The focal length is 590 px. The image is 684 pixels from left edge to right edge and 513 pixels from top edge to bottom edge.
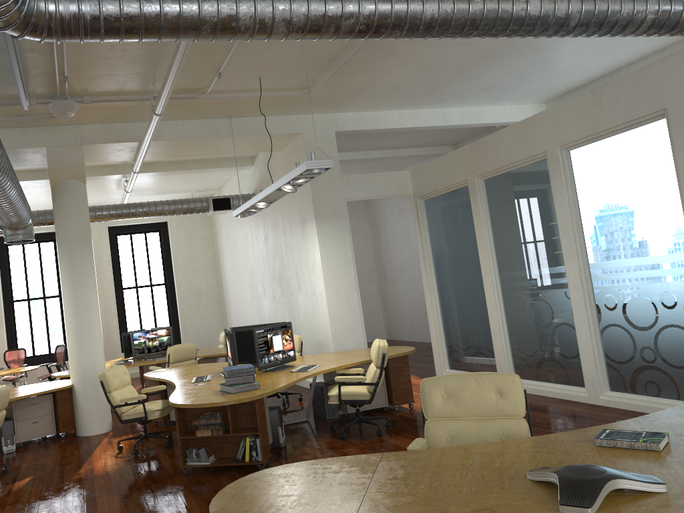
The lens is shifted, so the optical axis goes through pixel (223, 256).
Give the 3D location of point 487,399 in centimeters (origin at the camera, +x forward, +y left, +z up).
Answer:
(366, -163, -88)

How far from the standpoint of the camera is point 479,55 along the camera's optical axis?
25.5 ft

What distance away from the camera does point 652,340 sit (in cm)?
600

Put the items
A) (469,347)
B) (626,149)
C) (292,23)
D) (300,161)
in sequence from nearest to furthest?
(292,23) → (626,149) → (469,347) → (300,161)

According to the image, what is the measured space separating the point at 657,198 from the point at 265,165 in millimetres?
6573

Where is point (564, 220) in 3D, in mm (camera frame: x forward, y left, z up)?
(6818, -3918, 419)

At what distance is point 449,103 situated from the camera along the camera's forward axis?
32.2ft

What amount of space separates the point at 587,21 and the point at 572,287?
3384 mm

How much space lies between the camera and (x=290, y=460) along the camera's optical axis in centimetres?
593

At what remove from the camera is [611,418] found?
19.7ft

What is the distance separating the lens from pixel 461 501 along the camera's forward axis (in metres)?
2.41

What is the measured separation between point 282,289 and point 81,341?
4087mm

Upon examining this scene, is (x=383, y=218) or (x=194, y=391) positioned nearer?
(x=194, y=391)

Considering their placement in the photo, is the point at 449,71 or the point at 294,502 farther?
the point at 449,71

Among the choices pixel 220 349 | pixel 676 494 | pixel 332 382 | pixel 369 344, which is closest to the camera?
pixel 676 494

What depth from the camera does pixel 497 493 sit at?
2.44 m

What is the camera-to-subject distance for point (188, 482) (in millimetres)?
5622

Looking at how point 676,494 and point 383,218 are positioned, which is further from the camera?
point 383,218

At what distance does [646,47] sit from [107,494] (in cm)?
909

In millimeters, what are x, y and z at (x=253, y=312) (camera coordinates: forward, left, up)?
(13028, -656, -1227)

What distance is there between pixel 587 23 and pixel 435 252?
5241 millimetres

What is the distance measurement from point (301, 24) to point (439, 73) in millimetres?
5100

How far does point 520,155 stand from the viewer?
7.37m
